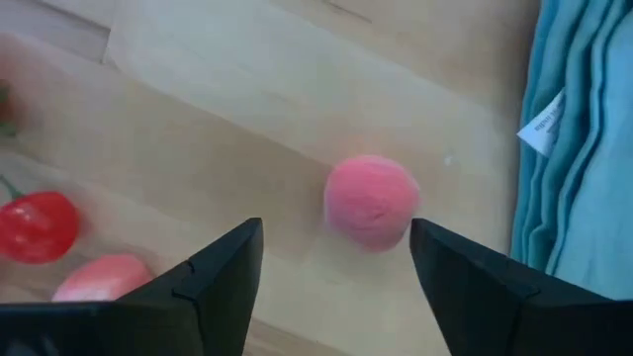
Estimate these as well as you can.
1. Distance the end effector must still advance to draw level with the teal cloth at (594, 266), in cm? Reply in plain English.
The forward distance from the fingertips along the approach axis to the teal cloth at (594, 266) is 0.6 cm.
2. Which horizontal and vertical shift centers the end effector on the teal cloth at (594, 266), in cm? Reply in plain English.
Centering the claw on the teal cloth at (594, 266) means moving it 9.5 cm to the right and 1.9 cm down.
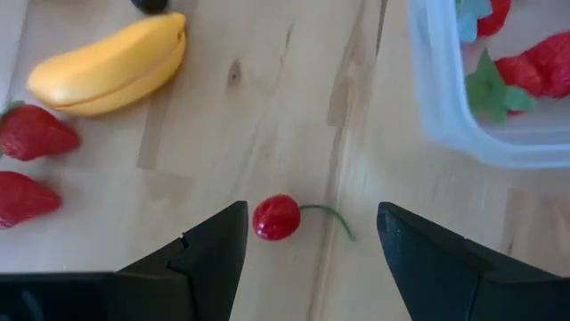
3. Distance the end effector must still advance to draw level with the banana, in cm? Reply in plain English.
The forward distance from the fingertips along the approach axis to the banana is 5.9 cm.
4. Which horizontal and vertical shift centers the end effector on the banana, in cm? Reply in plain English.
Centering the claw on the banana means moving it 11.4 cm to the left and 4.5 cm up.
